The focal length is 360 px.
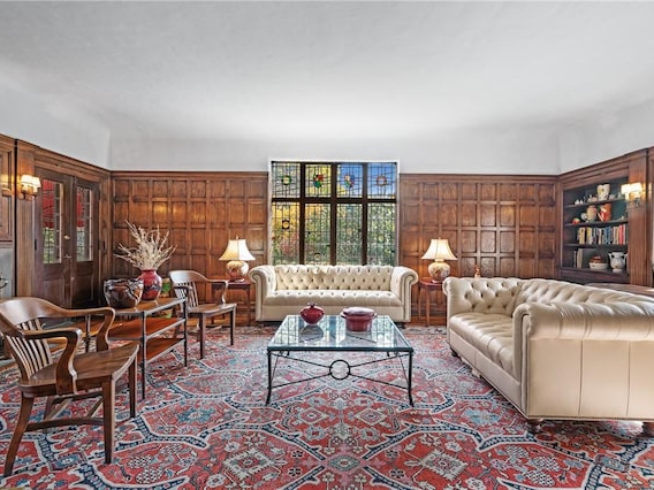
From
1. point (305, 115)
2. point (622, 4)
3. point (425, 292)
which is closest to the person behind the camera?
point (622, 4)

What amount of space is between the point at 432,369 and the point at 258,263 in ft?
11.7

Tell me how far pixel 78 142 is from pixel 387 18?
4.79 m

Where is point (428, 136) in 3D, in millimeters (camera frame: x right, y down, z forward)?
(1641, -1748, 5823)

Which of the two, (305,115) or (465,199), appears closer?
(305,115)

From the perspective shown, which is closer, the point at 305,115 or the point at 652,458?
the point at 652,458

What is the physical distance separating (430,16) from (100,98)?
3.89 meters

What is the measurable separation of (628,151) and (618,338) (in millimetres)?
3648

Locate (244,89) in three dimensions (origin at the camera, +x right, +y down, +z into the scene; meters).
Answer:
(-0.91, -1.74, 4.09)

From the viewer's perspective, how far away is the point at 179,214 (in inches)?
241

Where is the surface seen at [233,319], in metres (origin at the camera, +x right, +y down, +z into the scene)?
(-1.08, 0.86, 4.24)

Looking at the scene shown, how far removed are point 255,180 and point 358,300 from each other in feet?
8.83

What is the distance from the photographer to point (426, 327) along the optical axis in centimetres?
516

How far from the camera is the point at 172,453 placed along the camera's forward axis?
6.79 feet

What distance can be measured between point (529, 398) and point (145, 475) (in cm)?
221

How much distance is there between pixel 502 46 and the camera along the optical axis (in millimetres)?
3105

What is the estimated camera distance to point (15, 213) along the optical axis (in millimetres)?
4294

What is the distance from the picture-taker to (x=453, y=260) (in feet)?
20.0

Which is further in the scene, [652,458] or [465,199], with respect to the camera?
[465,199]

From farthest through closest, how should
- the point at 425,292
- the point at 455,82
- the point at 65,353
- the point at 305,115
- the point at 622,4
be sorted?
the point at 425,292 > the point at 305,115 > the point at 455,82 > the point at 622,4 > the point at 65,353

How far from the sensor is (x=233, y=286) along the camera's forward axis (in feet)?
17.6

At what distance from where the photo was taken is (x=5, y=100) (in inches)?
162

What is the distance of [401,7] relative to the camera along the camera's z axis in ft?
8.62
